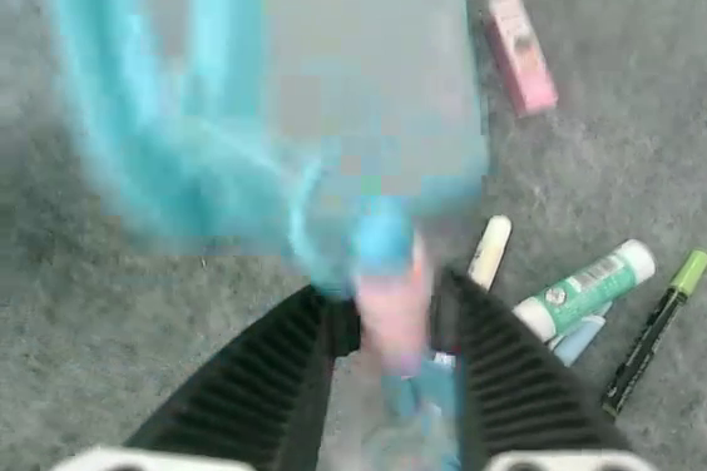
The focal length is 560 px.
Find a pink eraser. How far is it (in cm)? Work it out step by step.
Pixel: (519, 50)
Opposite edges: (496, 60), (539, 43)
Size in pixels = √((539 - 496)² + (60 - 43)²) = 46 px
Real size ≈ 2.2 cm
Distance from the camera = focal length · real size / size in pixels = 560 · 2.2 / 46 = 26.8 cm
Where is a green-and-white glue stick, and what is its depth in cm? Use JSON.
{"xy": [589, 291], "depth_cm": 26.3}
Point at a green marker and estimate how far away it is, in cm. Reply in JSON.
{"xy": [651, 327], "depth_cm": 28.2}
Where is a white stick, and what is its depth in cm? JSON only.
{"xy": [488, 252], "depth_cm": 26.5}
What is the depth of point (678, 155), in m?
0.301
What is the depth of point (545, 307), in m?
0.260
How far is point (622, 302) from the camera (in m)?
0.284
